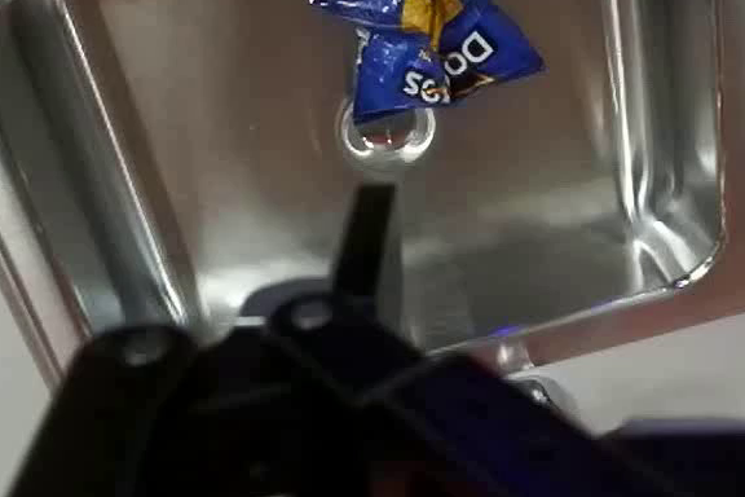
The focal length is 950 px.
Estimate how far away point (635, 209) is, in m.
0.726
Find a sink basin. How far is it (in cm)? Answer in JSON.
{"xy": [124, 62], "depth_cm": 61.2}
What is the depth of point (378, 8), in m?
0.573
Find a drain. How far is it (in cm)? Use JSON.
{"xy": [383, 143], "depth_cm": 67.7}
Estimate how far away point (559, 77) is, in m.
0.674
